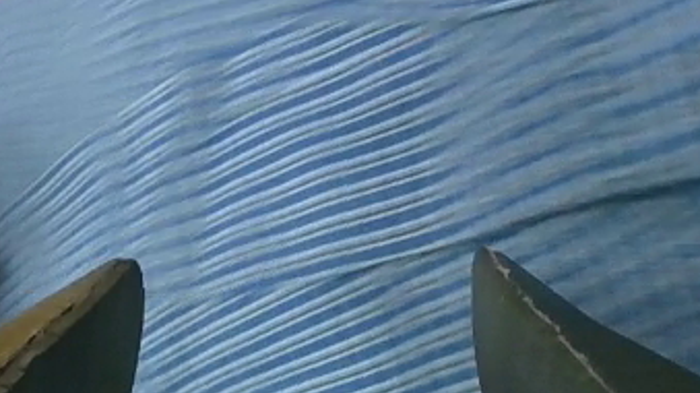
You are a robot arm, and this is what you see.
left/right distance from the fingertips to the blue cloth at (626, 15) 7.0 centimetres right
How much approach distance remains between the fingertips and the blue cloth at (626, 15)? 6.0 centimetres
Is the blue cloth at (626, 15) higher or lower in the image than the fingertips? higher
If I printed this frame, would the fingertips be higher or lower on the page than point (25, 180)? lower
